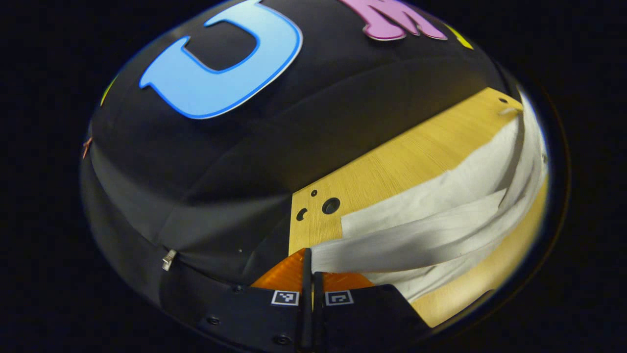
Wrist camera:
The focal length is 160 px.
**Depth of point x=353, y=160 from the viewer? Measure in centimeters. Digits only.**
44.9

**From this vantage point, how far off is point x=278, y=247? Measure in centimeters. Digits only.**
51.9

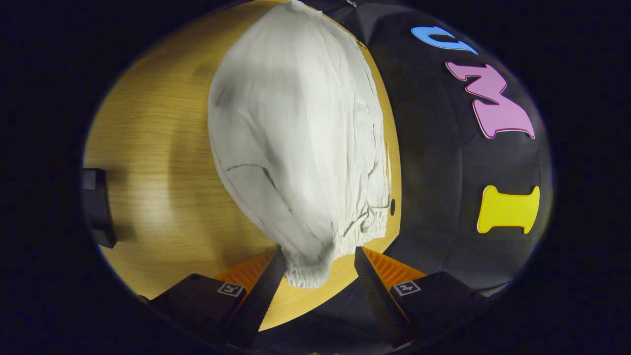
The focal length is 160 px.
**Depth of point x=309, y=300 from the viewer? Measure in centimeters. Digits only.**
16.3

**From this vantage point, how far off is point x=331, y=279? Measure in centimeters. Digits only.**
19.8

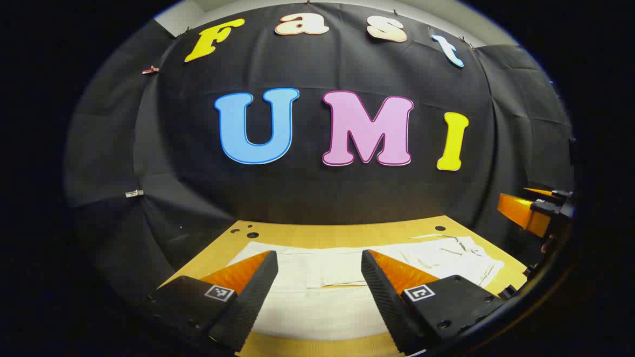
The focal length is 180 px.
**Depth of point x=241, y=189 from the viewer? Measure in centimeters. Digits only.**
67.4

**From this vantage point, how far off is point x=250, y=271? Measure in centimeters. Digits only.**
10.7

